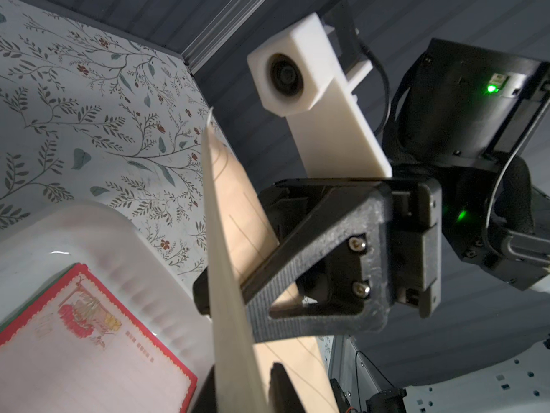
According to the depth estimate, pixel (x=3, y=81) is 258 mm from the camera.
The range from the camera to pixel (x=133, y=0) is 480 mm.
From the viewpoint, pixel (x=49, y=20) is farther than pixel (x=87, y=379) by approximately 137 mm.
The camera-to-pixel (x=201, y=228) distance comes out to 430 mm.
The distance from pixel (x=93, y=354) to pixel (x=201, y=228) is 230 mm.
